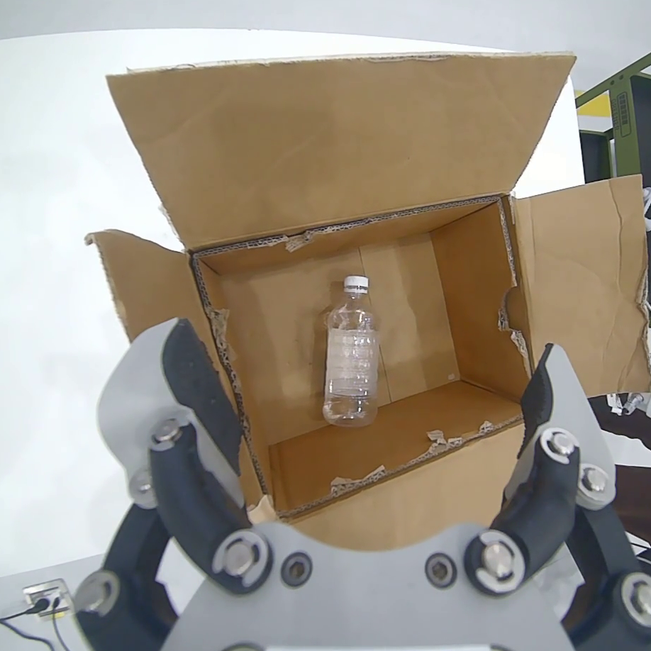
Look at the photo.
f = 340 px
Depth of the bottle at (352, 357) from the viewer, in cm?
38.2 cm

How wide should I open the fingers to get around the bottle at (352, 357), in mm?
62 mm

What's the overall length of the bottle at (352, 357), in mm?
177 mm

